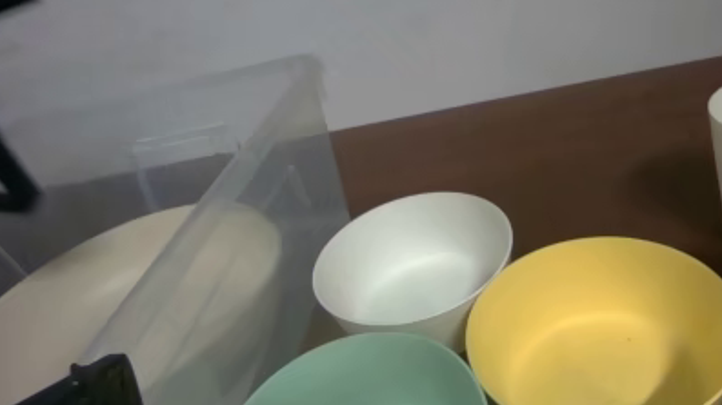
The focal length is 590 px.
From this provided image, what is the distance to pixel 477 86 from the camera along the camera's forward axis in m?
0.60

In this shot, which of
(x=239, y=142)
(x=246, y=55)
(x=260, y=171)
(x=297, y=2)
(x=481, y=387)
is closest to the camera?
(x=481, y=387)

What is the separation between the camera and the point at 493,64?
58.3cm

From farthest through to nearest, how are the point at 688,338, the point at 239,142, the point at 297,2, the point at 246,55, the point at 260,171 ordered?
the point at 246,55 → the point at 297,2 → the point at 239,142 → the point at 260,171 → the point at 688,338

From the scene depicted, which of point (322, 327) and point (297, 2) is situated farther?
point (297, 2)

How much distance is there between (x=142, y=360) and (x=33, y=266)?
1.059 feet

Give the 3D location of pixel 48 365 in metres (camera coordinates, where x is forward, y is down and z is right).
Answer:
(0.416, 0.107, -0.204)

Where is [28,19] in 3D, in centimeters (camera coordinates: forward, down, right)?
(65.4, -19.7, -35.2)

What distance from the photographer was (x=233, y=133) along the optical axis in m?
0.45

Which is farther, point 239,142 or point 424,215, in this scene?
point 239,142

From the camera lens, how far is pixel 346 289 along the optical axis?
1.242 feet

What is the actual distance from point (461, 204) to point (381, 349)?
0.12m

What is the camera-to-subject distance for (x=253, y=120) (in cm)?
44.4

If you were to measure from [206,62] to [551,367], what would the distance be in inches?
19.34

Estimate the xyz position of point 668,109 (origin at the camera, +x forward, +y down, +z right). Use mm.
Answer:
(483, -80, 267)

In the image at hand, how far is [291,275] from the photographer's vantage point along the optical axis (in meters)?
0.38

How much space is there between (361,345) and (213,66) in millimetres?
440

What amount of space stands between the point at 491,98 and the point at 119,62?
0.41m

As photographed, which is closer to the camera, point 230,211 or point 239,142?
point 230,211

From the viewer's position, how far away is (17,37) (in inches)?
26.32

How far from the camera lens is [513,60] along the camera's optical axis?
57.8 cm

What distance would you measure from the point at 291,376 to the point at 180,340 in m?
0.06

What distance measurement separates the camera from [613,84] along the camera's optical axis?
0.55 meters
